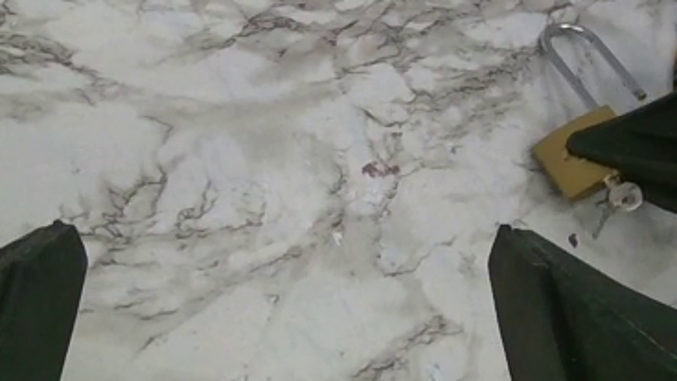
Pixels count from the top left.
| the padlock sideways correction | 17.4cm right |
| TCP advance needed to reach the padlock | 20.2cm |
